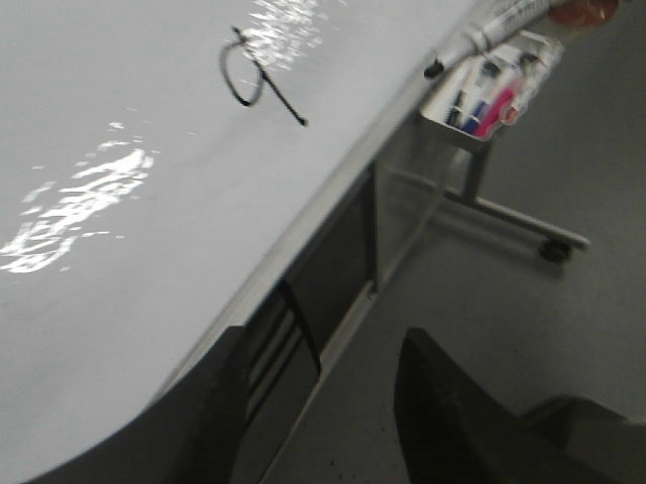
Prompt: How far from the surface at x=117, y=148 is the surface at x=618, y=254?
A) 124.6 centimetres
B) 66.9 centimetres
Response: A) 124.6 centimetres

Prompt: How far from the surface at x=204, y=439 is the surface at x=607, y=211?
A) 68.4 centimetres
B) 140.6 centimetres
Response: B) 140.6 centimetres

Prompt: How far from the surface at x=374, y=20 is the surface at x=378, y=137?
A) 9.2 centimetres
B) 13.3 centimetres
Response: A) 9.2 centimetres

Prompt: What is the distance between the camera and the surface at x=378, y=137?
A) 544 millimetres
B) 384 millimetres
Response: B) 384 millimetres

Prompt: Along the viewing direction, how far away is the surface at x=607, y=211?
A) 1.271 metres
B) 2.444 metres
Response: A) 1.271 metres

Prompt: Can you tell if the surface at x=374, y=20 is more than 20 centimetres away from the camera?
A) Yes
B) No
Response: A) Yes

